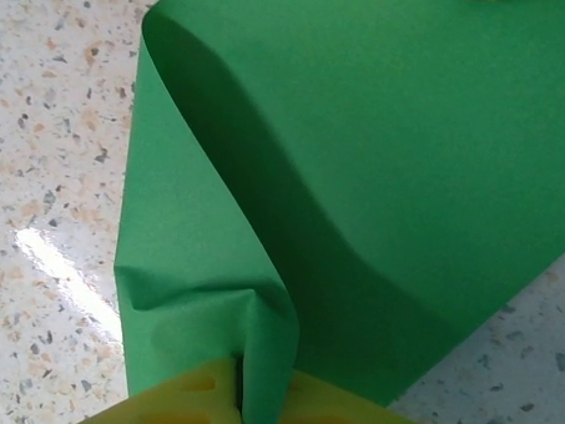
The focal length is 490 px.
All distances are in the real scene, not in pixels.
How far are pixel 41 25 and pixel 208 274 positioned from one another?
7.6 cm

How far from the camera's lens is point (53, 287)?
0.388ft

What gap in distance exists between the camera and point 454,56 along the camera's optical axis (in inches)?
4.01

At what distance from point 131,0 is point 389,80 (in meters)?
0.064

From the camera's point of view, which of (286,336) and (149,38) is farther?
(149,38)

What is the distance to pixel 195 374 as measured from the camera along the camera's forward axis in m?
0.082

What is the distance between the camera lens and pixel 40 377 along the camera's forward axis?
11.9 cm

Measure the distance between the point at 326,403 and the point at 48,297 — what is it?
8.0 centimetres

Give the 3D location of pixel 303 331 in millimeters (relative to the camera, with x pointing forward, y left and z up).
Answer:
(108, -4, -26)

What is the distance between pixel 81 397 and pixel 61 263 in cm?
3.4

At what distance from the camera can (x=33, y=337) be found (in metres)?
0.119

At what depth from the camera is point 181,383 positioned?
0.258 feet

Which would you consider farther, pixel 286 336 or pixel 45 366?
pixel 45 366

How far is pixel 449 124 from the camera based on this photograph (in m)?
0.102

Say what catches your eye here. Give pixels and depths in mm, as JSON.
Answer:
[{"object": "sheet", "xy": [399, 150], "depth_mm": 104}]

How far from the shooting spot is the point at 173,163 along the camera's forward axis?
107mm

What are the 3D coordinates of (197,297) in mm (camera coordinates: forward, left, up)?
(103, 18, -18)
